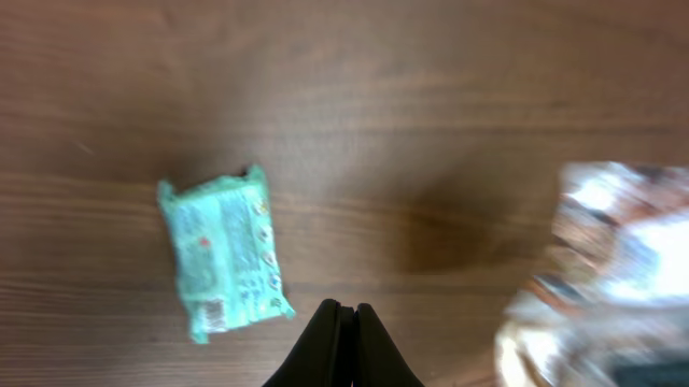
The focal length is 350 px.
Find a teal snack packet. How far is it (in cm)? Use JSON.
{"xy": [216, 214], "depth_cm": 23.6}
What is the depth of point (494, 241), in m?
0.345
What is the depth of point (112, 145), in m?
0.240
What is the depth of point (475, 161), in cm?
32.9
